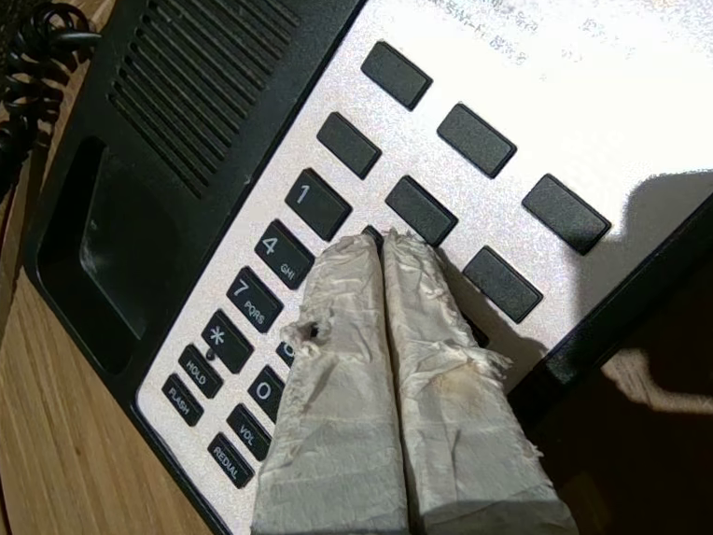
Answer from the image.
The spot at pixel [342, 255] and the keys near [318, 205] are 2.4 cm apart.
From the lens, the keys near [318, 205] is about 13.6 cm away.
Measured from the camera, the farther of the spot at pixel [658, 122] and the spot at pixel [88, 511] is the spot at pixel [88, 511].
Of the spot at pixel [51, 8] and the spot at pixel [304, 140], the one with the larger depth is the spot at pixel [51, 8].
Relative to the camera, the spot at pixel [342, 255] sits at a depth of 11.5 cm.
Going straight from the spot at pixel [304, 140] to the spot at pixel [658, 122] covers 7.1 cm.
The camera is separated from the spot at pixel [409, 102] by 12.4 cm.
